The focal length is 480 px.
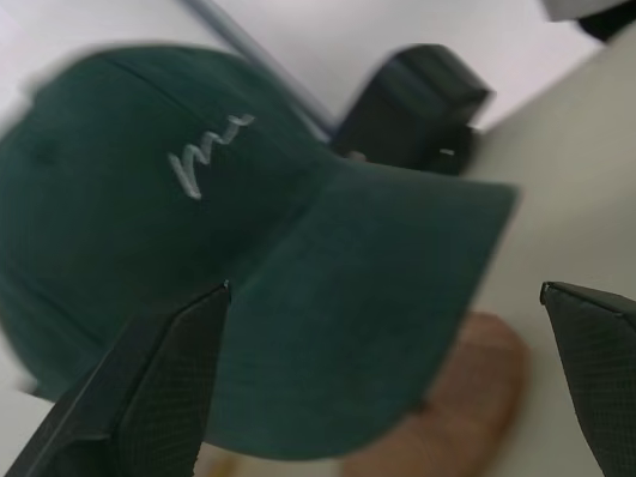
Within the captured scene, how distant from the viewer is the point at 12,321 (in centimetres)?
18.9

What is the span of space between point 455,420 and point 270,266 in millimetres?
126

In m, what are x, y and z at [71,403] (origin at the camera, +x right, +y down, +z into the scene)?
(-0.032, 0.021, 0.062)

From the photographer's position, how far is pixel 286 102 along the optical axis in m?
0.240

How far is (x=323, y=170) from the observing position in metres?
0.220

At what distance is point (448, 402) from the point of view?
0.244m

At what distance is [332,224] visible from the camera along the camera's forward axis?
198 millimetres

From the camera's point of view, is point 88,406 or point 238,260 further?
point 238,260

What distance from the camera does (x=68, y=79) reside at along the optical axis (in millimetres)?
201

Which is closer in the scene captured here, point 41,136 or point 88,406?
point 88,406

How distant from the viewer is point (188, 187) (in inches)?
7.53

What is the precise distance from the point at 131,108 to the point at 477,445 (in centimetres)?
20.7

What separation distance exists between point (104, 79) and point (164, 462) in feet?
0.577

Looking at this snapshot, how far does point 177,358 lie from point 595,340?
2.82 inches

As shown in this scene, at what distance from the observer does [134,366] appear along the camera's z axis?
0.066m

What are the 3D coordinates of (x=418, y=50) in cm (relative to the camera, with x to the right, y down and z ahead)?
(12.0, -22.4, 56.6)
